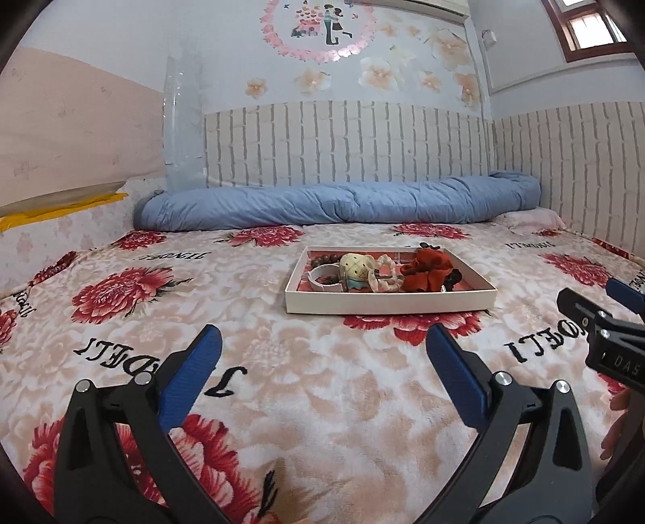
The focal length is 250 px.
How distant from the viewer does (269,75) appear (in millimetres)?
1126

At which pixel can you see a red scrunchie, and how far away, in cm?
(429, 270), 37.9 cm

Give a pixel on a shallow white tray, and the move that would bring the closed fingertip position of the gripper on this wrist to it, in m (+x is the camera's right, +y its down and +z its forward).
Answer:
[386, 302], offset (0.089, 0.029, 0.202)

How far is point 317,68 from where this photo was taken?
3.684 feet

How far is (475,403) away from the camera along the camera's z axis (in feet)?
0.197

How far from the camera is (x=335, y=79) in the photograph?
3.771 ft

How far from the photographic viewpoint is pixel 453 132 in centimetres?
124.4

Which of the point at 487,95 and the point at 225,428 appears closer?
the point at 225,428

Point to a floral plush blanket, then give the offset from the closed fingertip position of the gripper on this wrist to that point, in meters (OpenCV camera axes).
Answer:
[242, 363], offset (-0.090, 0.085, 0.120)

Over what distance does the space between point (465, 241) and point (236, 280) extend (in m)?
0.658

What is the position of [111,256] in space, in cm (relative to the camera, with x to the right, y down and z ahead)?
(-73.0, 0.0, 63.3)

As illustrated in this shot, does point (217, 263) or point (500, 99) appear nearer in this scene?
point (217, 263)

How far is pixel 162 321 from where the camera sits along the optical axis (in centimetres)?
31.3

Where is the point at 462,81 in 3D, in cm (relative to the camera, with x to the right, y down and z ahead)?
(91.3, -113.9, 112.6)

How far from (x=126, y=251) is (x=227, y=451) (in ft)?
2.808

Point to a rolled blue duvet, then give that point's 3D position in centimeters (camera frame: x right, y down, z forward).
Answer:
[334,204], at (4.5, -20.2, 94.5)

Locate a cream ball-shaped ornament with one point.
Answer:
(354, 268)

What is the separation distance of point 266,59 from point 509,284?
1.559 meters

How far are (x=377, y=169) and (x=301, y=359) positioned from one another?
1266mm

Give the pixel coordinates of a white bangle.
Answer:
[320, 280]

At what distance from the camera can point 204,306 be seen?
366 mm

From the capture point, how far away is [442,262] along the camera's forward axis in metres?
0.356
